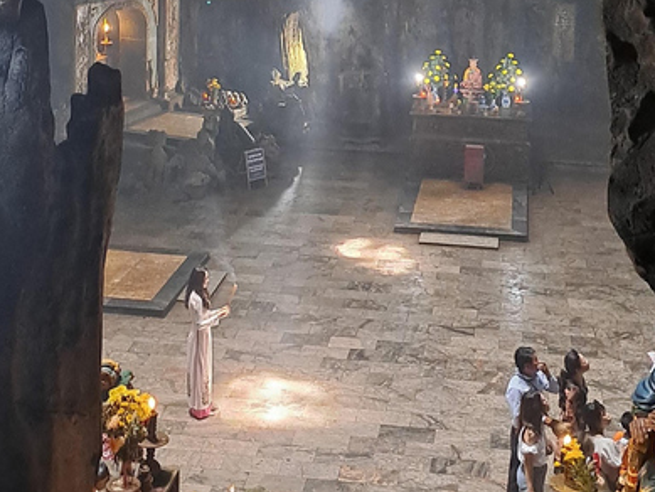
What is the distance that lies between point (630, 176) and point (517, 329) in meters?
11.1

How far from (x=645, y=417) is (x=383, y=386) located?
7.79 meters

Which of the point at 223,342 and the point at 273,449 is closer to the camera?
the point at 273,449

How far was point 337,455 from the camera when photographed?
13.8m

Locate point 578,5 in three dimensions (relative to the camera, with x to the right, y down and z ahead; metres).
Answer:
(6.01, -5.75, 27.81)

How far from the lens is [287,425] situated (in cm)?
1444

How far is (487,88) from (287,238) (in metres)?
6.28

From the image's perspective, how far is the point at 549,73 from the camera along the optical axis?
92.3 ft

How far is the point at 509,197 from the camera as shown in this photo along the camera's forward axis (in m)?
23.5

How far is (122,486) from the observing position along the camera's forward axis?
888 centimetres

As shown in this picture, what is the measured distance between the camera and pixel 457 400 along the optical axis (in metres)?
15.2

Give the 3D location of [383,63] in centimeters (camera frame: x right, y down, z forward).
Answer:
(134, -439, 2791)

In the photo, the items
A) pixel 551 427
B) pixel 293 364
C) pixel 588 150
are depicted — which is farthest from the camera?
pixel 588 150

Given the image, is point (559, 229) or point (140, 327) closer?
point (140, 327)

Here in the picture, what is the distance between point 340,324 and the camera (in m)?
17.6

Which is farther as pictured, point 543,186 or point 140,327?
point 543,186

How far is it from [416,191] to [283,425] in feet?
34.0

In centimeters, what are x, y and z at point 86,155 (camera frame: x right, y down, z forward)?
(-155, -58, 749)

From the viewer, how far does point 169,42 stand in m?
28.5

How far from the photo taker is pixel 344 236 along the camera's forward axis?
2158cm

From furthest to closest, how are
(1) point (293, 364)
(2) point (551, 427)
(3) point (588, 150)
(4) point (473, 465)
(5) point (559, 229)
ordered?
(3) point (588, 150), (5) point (559, 229), (1) point (293, 364), (4) point (473, 465), (2) point (551, 427)

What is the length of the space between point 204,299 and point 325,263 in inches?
233

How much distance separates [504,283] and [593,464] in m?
10.3
